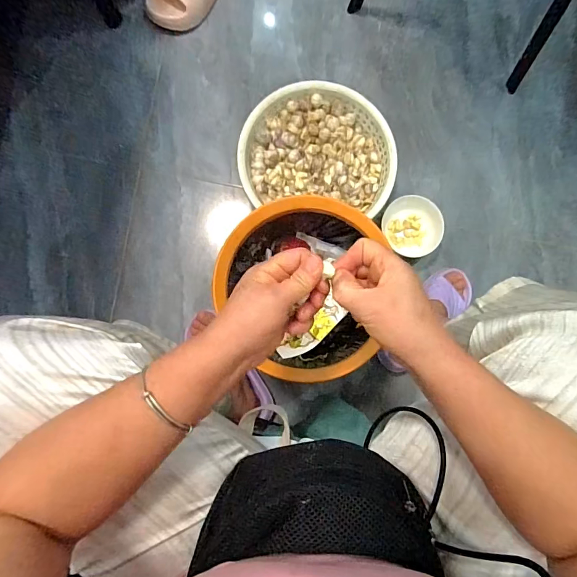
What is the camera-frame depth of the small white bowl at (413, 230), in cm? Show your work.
Opposite edges: (412, 194), (412, 259)
Physical size across the view ≈ 13.1 cm
Size in pixels = 259 - 194 = 65 px
Focal length ≈ 400 px
Distance from the camera = focal length · physical size / size in pixels = 400 · 13.1 / 65 = 80.6 cm
